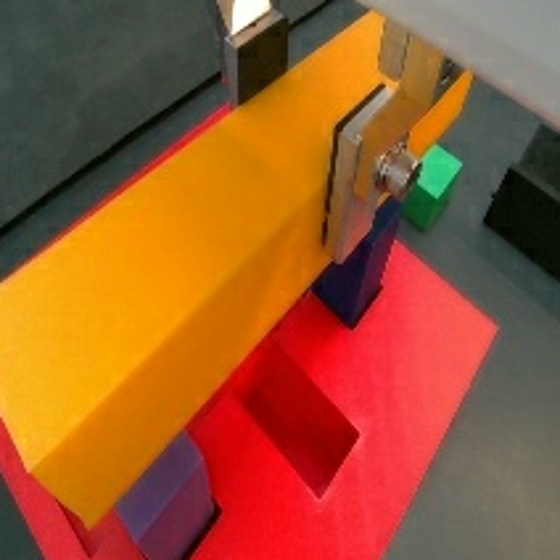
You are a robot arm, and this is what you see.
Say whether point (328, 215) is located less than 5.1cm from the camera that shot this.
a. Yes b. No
b. No
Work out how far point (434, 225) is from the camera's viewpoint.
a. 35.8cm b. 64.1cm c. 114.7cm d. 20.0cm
a. 35.8cm
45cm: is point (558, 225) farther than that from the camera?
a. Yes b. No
b. No
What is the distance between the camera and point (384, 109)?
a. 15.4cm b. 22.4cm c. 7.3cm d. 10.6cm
d. 10.6cm
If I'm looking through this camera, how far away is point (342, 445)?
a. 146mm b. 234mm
b. 234mm
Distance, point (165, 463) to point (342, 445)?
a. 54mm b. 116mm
b. 116mm
